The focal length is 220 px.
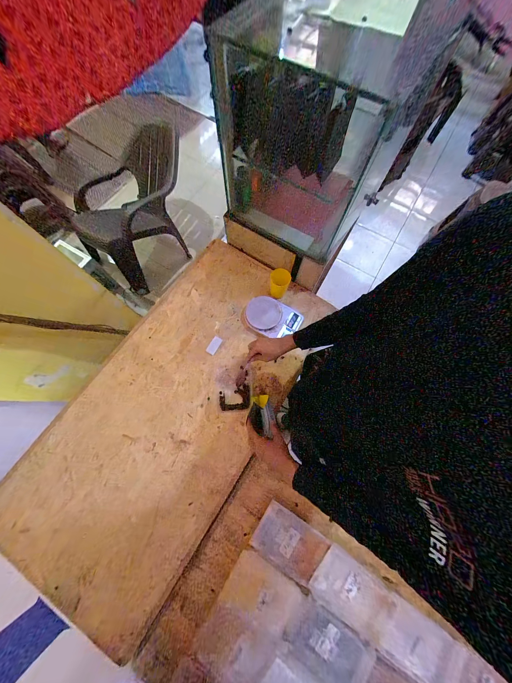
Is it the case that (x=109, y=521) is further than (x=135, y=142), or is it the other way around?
(x=135, y=142)

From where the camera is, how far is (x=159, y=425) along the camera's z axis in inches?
27.77

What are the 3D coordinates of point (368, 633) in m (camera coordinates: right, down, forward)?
(0.279, 0.727, 0.549)

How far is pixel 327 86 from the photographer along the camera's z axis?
0.39 m

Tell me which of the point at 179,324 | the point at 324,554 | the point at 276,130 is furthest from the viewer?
the point at 179,324

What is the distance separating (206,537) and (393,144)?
1281 mm

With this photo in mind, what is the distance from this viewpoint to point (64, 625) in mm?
545

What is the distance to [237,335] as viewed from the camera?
79.0cm

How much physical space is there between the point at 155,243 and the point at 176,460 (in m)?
1.43

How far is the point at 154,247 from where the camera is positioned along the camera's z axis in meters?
1.56

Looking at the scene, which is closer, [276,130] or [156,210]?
[276,130]

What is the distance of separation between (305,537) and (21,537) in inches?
30.82

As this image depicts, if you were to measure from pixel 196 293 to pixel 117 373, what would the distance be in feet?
1.27

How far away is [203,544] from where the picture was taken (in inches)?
24.46

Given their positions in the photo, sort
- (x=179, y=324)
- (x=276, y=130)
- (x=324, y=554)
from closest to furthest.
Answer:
(x=276, y=130) → (x=324, y=554) → (x=179, y=324)

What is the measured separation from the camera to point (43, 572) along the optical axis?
594 mm

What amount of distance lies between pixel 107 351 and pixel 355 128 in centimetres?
143.5

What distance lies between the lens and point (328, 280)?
1730 millimetres

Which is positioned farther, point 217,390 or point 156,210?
point 156,210

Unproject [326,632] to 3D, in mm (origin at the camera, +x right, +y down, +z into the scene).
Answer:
(178, 732, 555)

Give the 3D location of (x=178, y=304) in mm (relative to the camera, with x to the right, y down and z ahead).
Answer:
(-290, -136, 822)

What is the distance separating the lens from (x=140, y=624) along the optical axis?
577 mm

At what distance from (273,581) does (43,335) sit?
131.2cm
